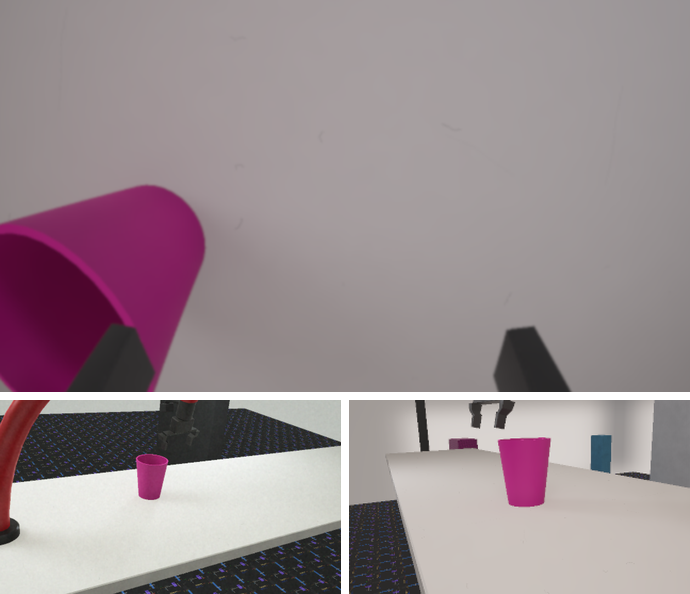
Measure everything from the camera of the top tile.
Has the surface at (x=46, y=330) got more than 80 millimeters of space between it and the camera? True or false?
True.
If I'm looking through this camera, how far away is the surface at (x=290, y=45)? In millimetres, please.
192 millimeters.
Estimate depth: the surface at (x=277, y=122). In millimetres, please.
201 millimeters.
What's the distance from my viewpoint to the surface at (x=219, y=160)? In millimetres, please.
206 millimeters.
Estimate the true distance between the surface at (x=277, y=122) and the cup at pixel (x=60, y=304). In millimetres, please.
137 millimeters.
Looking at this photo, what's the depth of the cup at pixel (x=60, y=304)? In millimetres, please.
167 millimeters.
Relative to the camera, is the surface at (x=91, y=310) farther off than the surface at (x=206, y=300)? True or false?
False.
